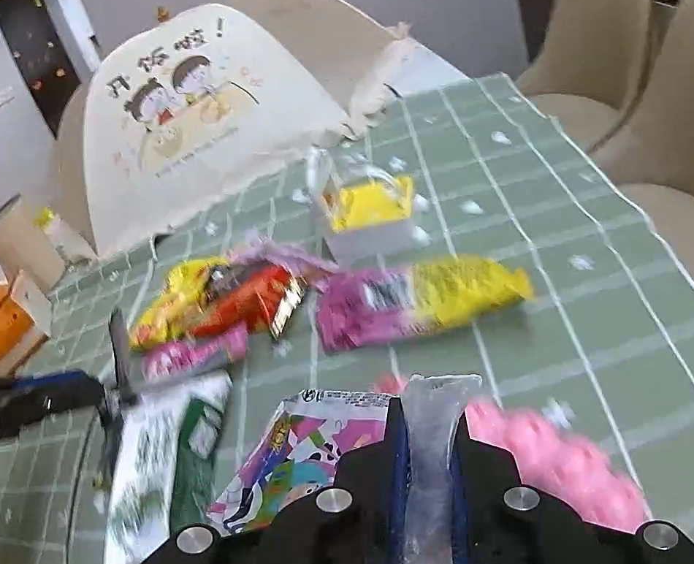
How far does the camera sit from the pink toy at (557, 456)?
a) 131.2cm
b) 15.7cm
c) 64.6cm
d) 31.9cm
b)

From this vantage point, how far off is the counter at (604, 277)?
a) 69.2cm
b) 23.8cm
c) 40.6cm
b)

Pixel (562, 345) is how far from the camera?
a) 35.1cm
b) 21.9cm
b)

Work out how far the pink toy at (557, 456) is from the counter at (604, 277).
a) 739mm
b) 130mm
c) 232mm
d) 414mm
b)

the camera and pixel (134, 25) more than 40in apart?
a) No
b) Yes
b)

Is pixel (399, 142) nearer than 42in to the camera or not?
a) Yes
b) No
a)

